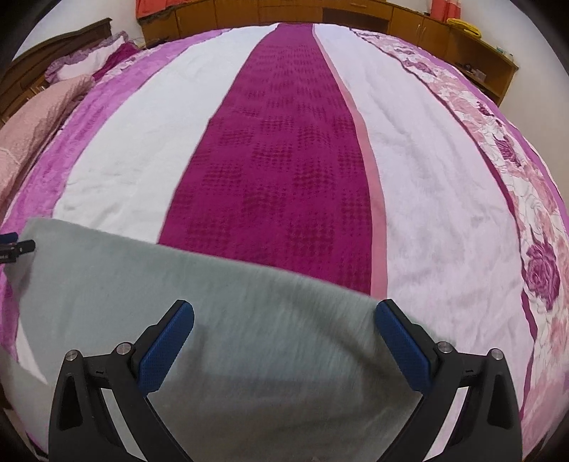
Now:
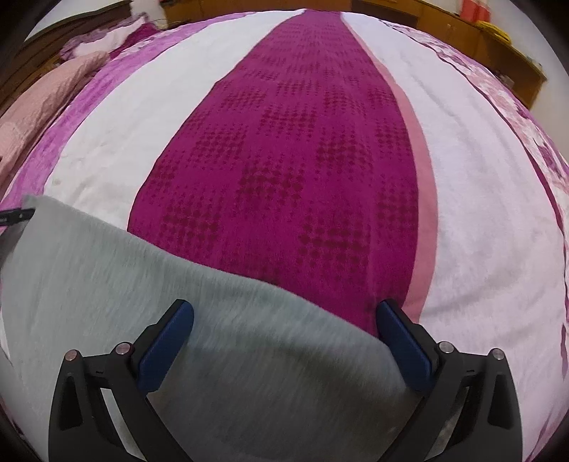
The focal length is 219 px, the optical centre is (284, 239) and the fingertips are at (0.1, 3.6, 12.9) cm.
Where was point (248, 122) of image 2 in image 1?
[242, 158]
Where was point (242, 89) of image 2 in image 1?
[233, 128]
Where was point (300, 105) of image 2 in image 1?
[280, 142]
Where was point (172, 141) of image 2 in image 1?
[185, 174]
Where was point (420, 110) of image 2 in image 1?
[374, 134]
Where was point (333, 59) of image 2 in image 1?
[304, 90]
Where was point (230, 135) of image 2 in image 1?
[230, 169]
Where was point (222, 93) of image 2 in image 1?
[218, 132]
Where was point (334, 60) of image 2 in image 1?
[305, 91]
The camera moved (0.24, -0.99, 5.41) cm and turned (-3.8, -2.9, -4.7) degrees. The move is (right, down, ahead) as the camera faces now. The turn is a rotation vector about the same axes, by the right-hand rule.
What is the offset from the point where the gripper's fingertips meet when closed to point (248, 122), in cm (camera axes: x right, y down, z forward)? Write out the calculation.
In image 1: (242, 158)
Lens distortion: too large to triangulate
Depth by eye ≈ 14.1 cm
Right of the camera ≈ -2.7 cm
Down from the camera ≈ -8.5 cm
From the fingertips = (right, down, depth) - fingertips = (-2.7, -8.5, 14.1) - (0.1, 3.6, 12.9) = (-2.8, -12.1, 1.2) cm
Between the fingers? no
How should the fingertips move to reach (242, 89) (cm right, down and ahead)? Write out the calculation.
In image 1: (233, 128)
Lens distortion: too large to triangulate
Depth by eye ≈ 16.4 cm
Right of the camera ≈ -3.9 cm
Down from the camera ≈ -13.8 cm
From the fingertips = (right, down, depth) - fingertips = (-3.9, -13.8, 16.4) - (0.1, 3.6, 12.9) = (-4.0, -17.4, 3.5) cm
Between the fingers? no
